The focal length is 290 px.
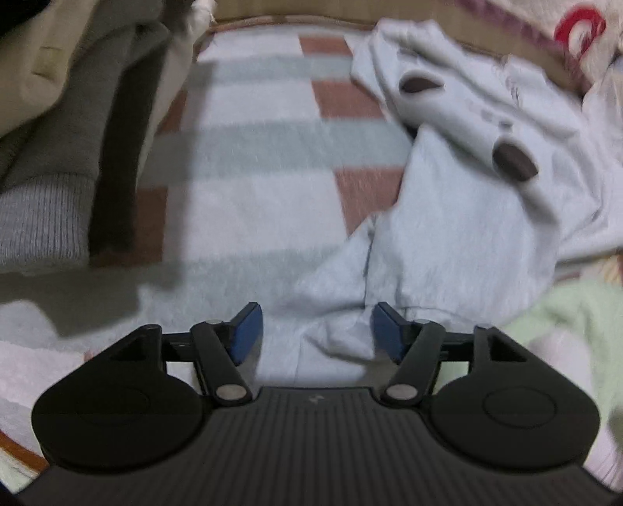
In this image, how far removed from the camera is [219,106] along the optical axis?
0.913ft

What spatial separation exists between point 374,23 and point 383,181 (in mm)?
348

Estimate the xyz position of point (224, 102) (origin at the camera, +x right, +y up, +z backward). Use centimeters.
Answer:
(-10.0, 16.2, -28.2)

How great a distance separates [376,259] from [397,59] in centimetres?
26.8

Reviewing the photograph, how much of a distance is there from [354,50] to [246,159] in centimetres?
27.2

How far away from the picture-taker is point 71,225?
10.9 centimetres

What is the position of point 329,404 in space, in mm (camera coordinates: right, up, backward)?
(4, -35, -58)

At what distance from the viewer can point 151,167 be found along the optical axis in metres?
0.236

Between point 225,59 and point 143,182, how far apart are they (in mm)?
222

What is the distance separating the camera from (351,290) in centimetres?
19.0

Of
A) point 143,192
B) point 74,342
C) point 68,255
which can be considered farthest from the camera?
point 143,192

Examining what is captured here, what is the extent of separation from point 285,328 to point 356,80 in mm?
303

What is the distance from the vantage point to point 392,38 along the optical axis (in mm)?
302

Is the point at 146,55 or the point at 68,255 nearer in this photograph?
the point at 68,255

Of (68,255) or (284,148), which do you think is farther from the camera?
(284,148)

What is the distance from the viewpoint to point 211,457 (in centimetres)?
4.0

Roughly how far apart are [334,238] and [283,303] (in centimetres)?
6.4

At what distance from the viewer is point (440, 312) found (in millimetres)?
176

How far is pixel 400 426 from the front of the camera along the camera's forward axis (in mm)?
50

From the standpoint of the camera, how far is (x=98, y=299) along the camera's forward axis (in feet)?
0.587

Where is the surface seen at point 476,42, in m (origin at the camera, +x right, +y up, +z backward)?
(0.314, 0.397, -0.384)

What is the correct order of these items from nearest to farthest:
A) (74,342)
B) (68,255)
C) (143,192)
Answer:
(68,255) → (74,342) → (143,192)

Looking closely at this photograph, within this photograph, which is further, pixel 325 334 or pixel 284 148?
pixel 284 148
